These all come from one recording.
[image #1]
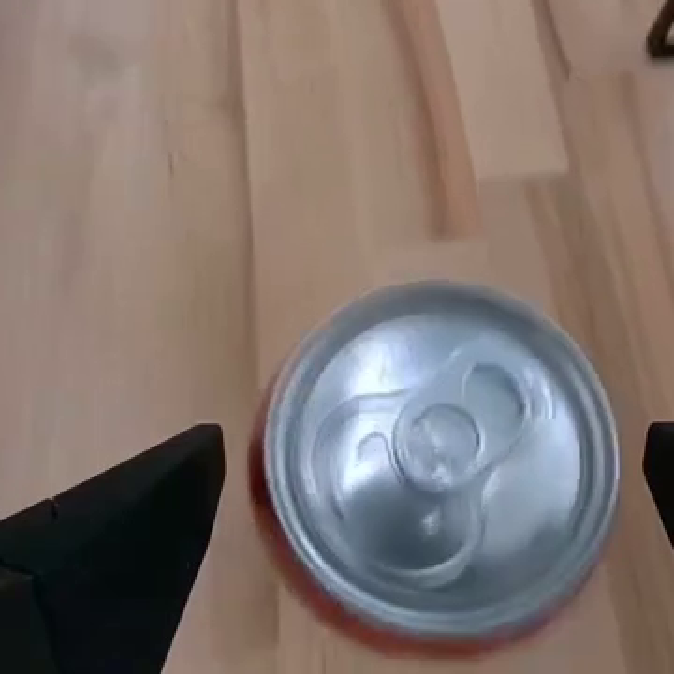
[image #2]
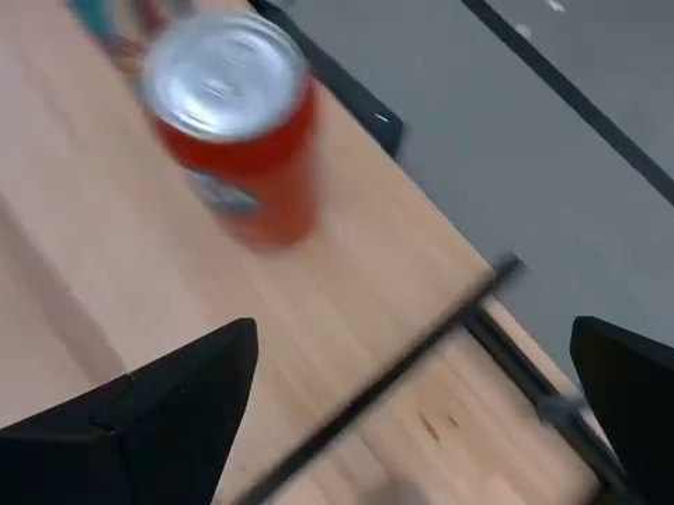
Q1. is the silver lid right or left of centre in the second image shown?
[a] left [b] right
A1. a

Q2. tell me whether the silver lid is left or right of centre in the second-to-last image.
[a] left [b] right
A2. b

